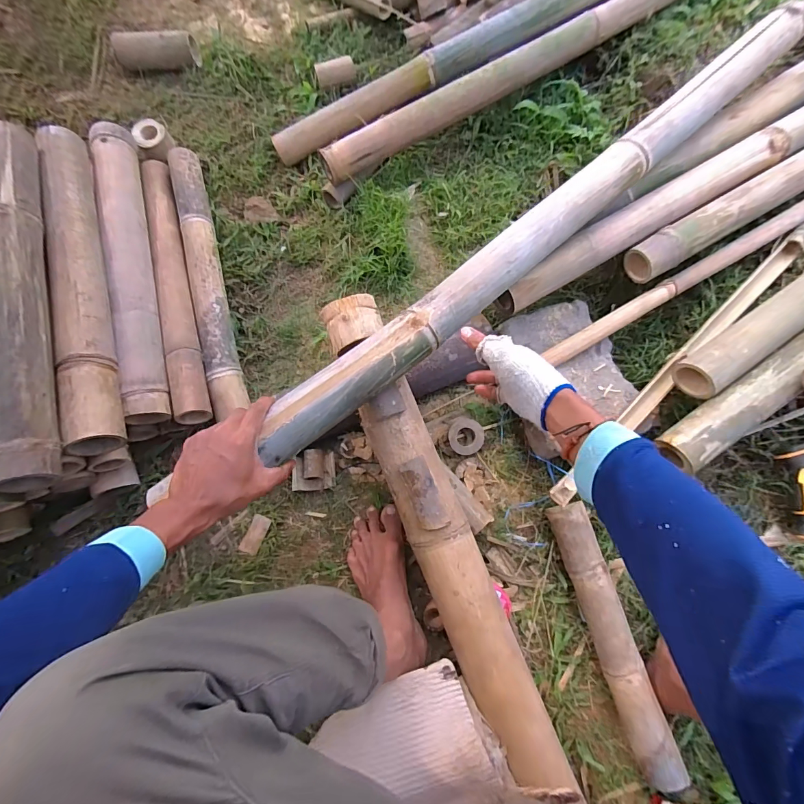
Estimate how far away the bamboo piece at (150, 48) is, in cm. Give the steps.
Endpoints: (112, 52), (198, 49)
True size ≈ 20.6 cm
Size in pixels = √((198 - 112)² + (52 - 49)²) = 86 px
Focal length ≈ 390 px
Distance from the camera = focal length · true size / size in pixels = 390 · 20.6 / 86 = 93.4 cm
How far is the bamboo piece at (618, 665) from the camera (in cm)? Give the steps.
Endpoints: (561, 506), (673, 793)
True size ≈ 45.8 cm
Size in pixels = √((673 - 561)² + (793 - 506)²) = 308 px
Distance from the camera = focal length · true size / size in pixels = 390 · 45.8 / 308 = 58.0 cm
